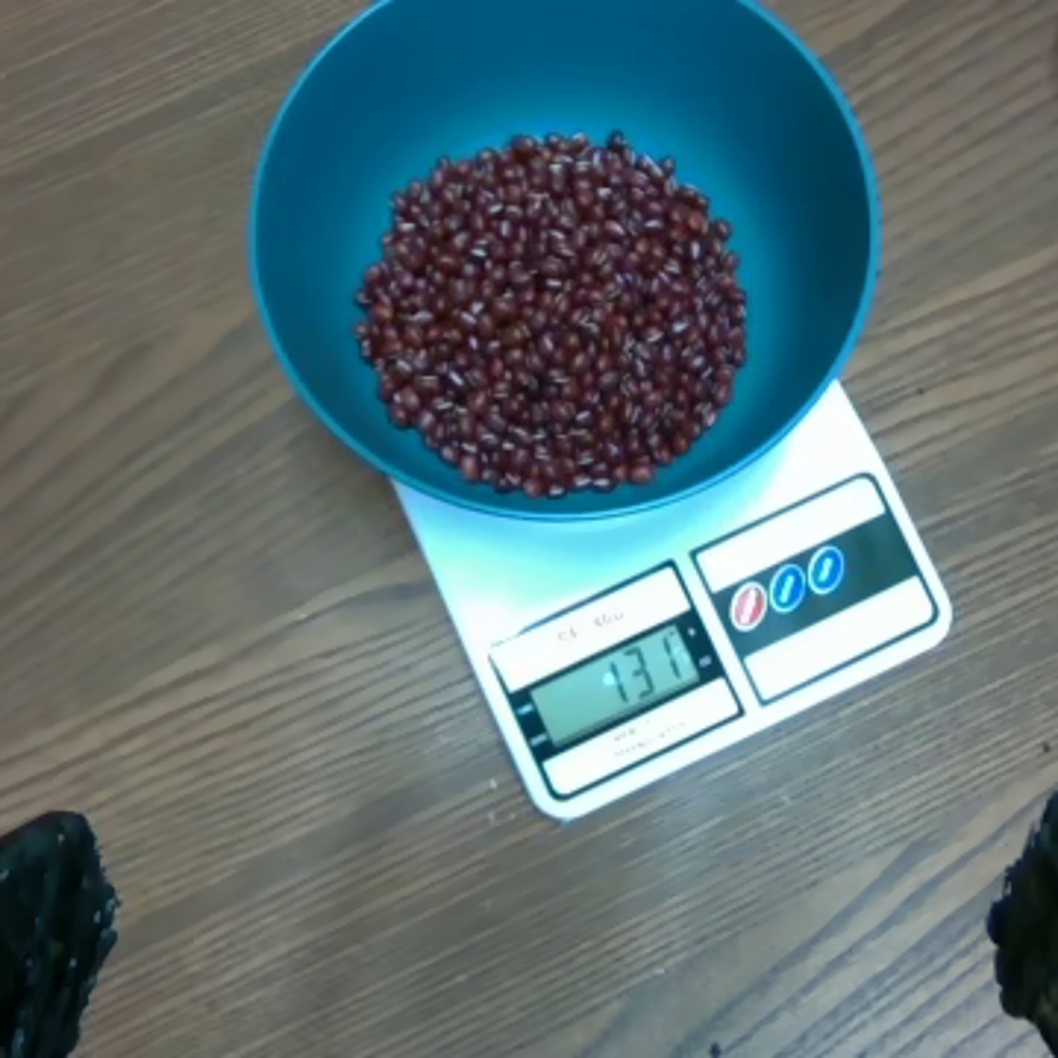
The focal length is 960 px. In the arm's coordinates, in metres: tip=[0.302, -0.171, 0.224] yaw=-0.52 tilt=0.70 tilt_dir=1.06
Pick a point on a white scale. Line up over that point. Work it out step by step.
White scale: pixel (809, 662)
Going straight down, the gripper lands at: (570, 801)
Error right in the picture ≈ 0.078 m
Error up in the picture ≈ 0.045 m
Picture right, in the arm's axes = (cos(yaw), sin(yaw)) = (cos(-0.52), sin(-0.52)) = (0.868, -0.497)
Picture up, in the arm's axes = (-sin(yaw), cos(yaw)) = (0.497, 0.868)
Move = error right × picture right + error up × picture up = 0.078 × (0.868, -0.497) + 0.045 × (0.497, 0.868) = (0.090, 0.000) m
Target = tip + move = (0.302, -0.171) + (0.090, 0.000) = (0.392, -0.171) m
Distance to move = √(0.090² + 0.000²) = 0.090 m
Lined up before moving (within 0.02 m)? 0.090 ≥ 0.02, so no
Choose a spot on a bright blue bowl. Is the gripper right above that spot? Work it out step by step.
Bright blue bowl: pixel (789, 177)
Going straight down, the gripper lands at: (570, 801)
Error right in the picture ≈ 0.064 m
Error up in the picture ≈ 0.184 m
Picture right, in the arm's axes = (cos(yaw), sin(yaw)) = (cos(-0.52), sin(-0.52)) = (0.868, -0.497)
Picture up, in the arm's axes = (-sin(yaw), cos(yaw)) = (0.497, 0.868)
Move = error right × picture right + error up × picture up = 0.064 × (0.868, -0.497) + 0.184 × (0.497, 0.868) = (0.147, 0.128) m
Target = tip + move = (0.302, -0.171) + (0.147, 0.128) = (0.449, -0.043) m
Distance to move = √(0.147² + 0.128²) = 0.195 m
Lined up (within 0.02 m)? 0.195 ≥ 0.02, so no
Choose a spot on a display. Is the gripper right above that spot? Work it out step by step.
Display: pixel (624, 683)
Going straight down, the gripper lands at: (570, 801)
Error right in the picture ≈ 0.017 m
Error up in the picture ≈ 0.037 m
Picture right, in the arm's axes = (cos(yaw), sin(yaw)) = (cos(-0.52), sin(-0.52)) = (0.868, -0.497)
Picture up, in the arm's axes = (-sin(yaw), cos(yaw)) = (0.497, 0.868)
Move = error right × picture right + error up × picture up = 0.017 × (0.868, -0.497) + 0.037 × (0.497, 0.868) = (0.033, 0.024) m
Target = tip + move = (0.302, -0.171) + (0.033, 0.024) = (0.335, -0.147) m
Distance to move = √(0.033² + 0.024²) = 0.041 m
Lined up (within 0.02 m)? 0.041 ≥ 0.02, so no
